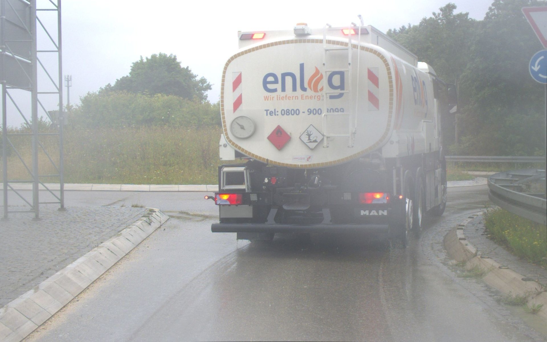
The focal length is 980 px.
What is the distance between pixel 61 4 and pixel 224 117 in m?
6.16

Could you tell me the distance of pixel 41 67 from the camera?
1767 centimetres

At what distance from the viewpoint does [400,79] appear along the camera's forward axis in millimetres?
12612

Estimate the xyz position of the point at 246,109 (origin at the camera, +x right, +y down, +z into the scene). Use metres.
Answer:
(-0.34, -0.78, 13.10)

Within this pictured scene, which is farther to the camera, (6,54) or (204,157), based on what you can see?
(6,54)

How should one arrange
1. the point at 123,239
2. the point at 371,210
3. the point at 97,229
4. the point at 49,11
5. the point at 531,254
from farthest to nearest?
the point at 49,11
the point at 97,229
the point at 123,239
the point at 371,210
the point at 531,254

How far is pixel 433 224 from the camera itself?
12418 millimetres

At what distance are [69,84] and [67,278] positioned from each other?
8.66m

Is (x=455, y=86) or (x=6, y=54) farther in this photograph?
(x=6, y=54)

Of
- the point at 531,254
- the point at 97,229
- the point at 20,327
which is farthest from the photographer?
the point at 97,229

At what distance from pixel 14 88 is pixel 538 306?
32.0 ft

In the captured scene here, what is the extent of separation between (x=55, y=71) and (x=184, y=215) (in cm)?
626

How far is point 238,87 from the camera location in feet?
42.7

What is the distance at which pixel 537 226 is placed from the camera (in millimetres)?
10703

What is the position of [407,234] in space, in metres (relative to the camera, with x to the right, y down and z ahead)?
(1.73, 0.85, 12.47)

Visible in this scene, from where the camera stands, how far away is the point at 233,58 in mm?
13071

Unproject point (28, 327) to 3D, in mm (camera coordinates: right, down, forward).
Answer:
(-1921, 1253, 7696)

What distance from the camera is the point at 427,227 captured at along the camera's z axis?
1244 cm

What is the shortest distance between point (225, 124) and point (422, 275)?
3315mm

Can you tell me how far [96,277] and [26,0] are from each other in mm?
8109

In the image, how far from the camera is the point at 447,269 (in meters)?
12.2

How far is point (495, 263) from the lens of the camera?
11.8 m

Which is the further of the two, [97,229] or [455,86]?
[97,229]
